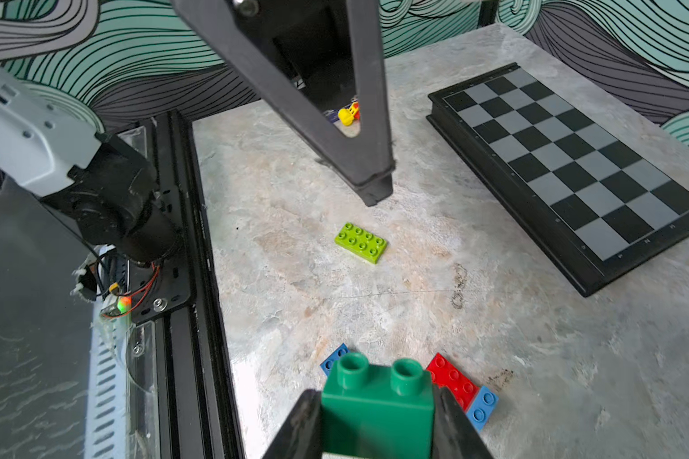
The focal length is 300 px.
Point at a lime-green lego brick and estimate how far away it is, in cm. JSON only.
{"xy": [359, 241], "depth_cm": 39.3}
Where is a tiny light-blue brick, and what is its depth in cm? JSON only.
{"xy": [479, 411], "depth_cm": 25.8}
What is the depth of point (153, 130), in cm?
57.3
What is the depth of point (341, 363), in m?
0.091
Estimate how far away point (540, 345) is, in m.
0.316
